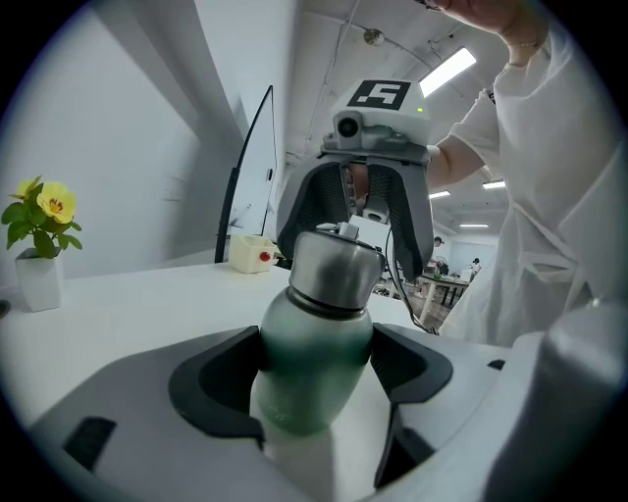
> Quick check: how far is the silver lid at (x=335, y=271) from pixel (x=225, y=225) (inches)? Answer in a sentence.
The silver lid at (x=335, y=271) and pixel (x=225, y=225) are 26.6 inches apart.
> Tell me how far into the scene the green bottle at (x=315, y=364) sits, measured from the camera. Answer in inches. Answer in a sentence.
The green bottle at (x=315, y=364) sits 2.8 inches from the camera.
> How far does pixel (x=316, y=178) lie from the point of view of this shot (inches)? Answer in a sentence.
By my estimate, pixel (x=316, y=178) is 4.9 inches from the camera.
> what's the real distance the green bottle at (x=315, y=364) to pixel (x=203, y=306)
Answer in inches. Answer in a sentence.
distance from the green bottle at (x=315, y=364) to pixel (x=203, y=306) is roughly 8.6 inches
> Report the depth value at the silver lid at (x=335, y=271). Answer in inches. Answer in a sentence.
Along the camera's viewing axis, the silver lid at (x=335, y=271) is 3.0 inches out.
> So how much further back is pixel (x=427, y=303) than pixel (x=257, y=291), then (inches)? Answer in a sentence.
Pixel (x=427, y=303) sits deeper in the scene than pixel (x=257, y=291), by 54.1 inches.
